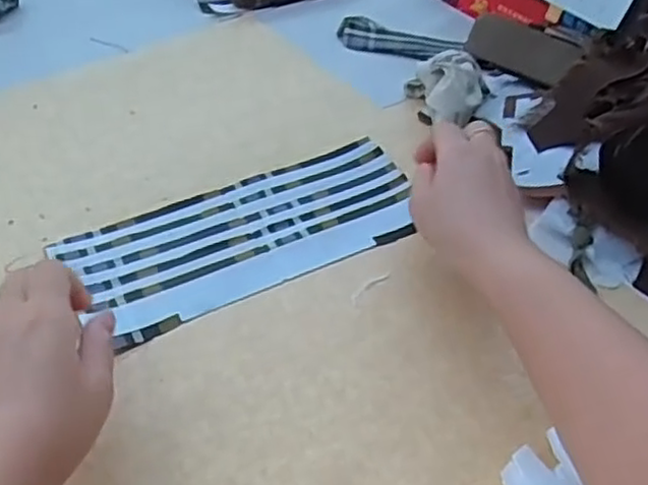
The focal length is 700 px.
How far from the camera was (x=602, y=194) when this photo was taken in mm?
496

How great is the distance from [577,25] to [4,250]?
527 millimetres

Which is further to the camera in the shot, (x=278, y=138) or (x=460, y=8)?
(x=460, y=8)

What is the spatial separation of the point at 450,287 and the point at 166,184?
0.218m

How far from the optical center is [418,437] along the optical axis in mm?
397

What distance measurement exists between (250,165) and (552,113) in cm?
24.0

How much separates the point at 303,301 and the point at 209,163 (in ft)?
0.479

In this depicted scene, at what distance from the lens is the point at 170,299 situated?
442 mm

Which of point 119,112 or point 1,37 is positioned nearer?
point 119,112

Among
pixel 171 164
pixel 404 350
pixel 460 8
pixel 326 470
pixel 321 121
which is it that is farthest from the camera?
pixel 460 8

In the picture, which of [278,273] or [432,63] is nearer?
[278,273]

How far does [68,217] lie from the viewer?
482mm

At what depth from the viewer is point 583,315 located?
345 millimetres

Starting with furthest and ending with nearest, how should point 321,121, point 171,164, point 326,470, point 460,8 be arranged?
point 460,8 > point 321,121 > point 171,164 > point 326,470

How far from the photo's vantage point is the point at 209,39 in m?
0.656

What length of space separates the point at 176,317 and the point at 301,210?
5.01 inches

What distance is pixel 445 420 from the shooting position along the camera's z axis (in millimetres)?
407

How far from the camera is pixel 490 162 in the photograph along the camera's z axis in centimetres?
43.8

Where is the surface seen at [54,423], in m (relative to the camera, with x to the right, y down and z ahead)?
(-0.114, 0.077, 0.293)

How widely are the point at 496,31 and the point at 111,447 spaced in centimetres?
43.3

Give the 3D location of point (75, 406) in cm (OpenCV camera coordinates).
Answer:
(-10.9, 7.2, 30.4)

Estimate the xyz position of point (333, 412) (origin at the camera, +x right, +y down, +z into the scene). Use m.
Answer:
(0.005, 0.097, 0.403)

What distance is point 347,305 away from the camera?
45.7 cm
